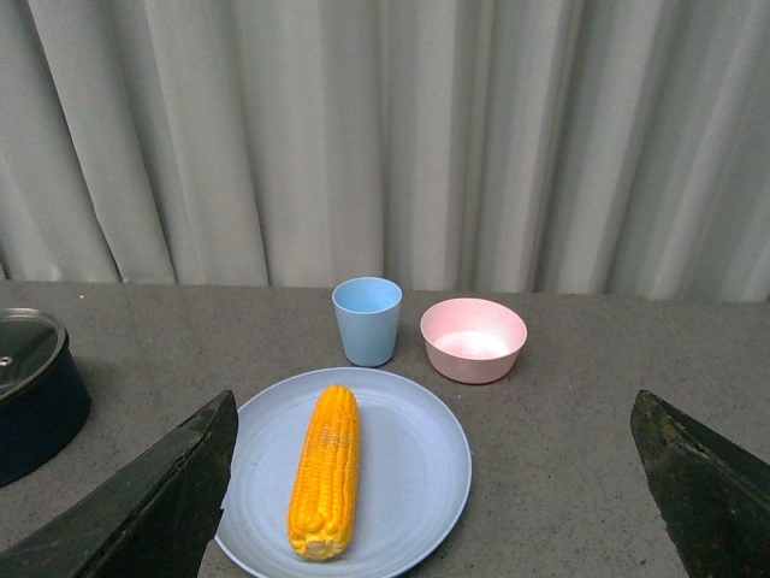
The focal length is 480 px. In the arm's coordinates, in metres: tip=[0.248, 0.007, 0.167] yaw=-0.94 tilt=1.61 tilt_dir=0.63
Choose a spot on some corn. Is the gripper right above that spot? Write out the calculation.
Corn: at (321, 506)
Spot straight below the gripper: below the picture
Offset right in the picture: about -0.060 m
Offset up in the picture: about 0.154 m
Picture right, in the arm's axes = (cos(yaw), sin(yaw)) = (cos(-0.94), sin(-0.94)) = (0.590, -0.808)
Picture up, in the arm's axes = (-sin(yaw), cos(yaw)) = (0.808, 0.590)
Move = offset right * picture right + offset up * picture up = -0.060 * (0.590, -0.808) + 0.154 * (0.808, 0.590) = (0.089, 0.139) m
Goal = tip + move = (0.248, 0.007) + (0.089, 0.139) = (0.337, 0.146) m
Distance to move = sqrt(0.089^2 + 0.139^2) = 0.165 m
Lined up (within 0.02 m)? 0.165 >= 0.02, so no
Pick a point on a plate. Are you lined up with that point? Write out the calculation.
Plate: at (415, 452)
Spot straight below the gripper: below the picture
Offset right in the picture: about 0.012 m
Offset up in the picture: about 0.245 m
Picture right, in the arm's axes = (cos(yaw), sin(yaw)) = (cos(-0.94), sin(-0.94)) = (0.590, -0.808)
Picture up, in the arm's axes = (-sin(yaw), cos(yaw)) = (0.808, 0.590)
Move = offset right * picture right + offset up * picture up = 0.012 * (0.590, -0.808) + 0.245 * (0.808, 0.590) = (0.205, 0.135) m
Goal = tip + move = (0.248, 0.007) + (0.205, 0.135) = (0.453, 0.142) m
Distance to move = sqrt(0.205^2 + 0.135^2) = 0.245 m
Lined up (within 0.02 m)? 0.245 >= 0.02, so no
